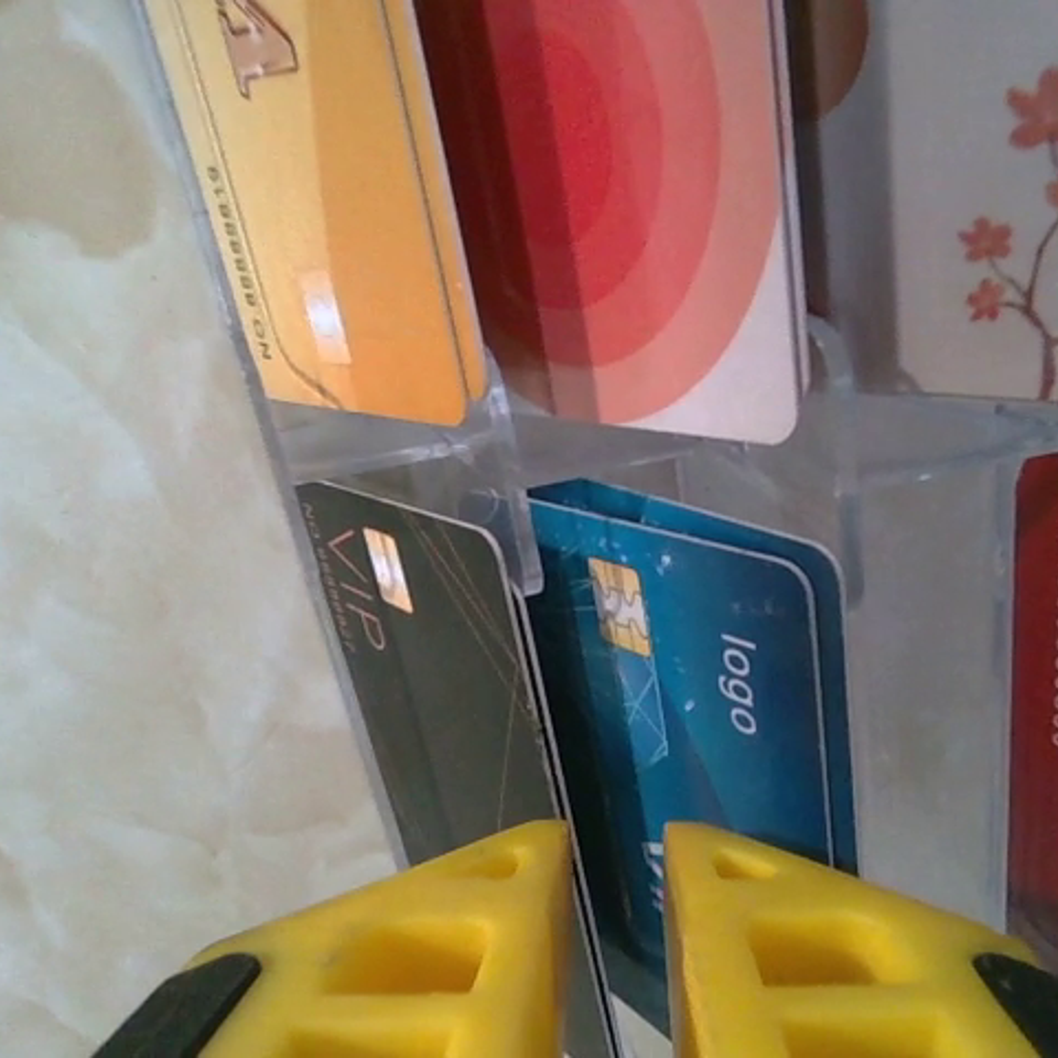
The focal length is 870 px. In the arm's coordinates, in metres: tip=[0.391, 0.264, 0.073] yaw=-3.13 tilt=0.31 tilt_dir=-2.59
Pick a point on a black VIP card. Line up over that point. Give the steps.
Black VIP card: pixel (428, 684)
Going straight down, the gripper lands at: (590, 794)
Gap right in the picture ≈ -0.018 m
Gap up in the picture ≈ 0.012 m
Picture right, in the arm's axes = (cos(yaw), sin(yaw)) = (cos(-3.13), sin(-3.13)) = (-1.000, -0.012)
Picture up, in the arm's axes = (-sin(yaw), cos(yaw)) = (0.012, -1.000)
Move = gap right × picture right + gap up × picture up = -0.018 × (-1.000, -0.012) + 0.012 × (0.012, -1.000) = (0.018, -0.012) m
Goal = tip + move = (0.391, 0.264) + (0.018, -0.012) = (0.409, 0.252) m
Length of the move = √(0.018² + (-0.012)²) = 0.022 m
Lined up before moving (within 0.02 m)? 0.022 ≥ 0.02, so no
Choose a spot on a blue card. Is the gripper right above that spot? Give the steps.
Blue card: pixel (726, 662)
Going straight down, the gripper lands at: (590, 794)
Gap right in the picture ≈ 0.010 m
Gap up in the picture ≈ 0.024 m
Picture right, in the arm's axes = (cos(yaw), sin(yaw)) = (cos(-3.13), sin(-3.13)) = (-1.000, -0.012)
Picture up, in the arm's axes = (-sin(yaw), cos(yaw)) = (0.012, -1.000)
Move = gap right × picture right + gap up × picture up = 0.010 × (-1.000, -0.012) + 0.024 × (0.012, -1.000) = (-0.010, -0.024) m
Goal = tip + move = (0.391, 0.264) + (-0.010, -0.024) = (0.381, 0.240) m
Length of the move = √((-0.010)² + (-0.024)²) = 0.026 m
Lined up (within 0.02 m)? 0.026 ≥ 0.02, so no
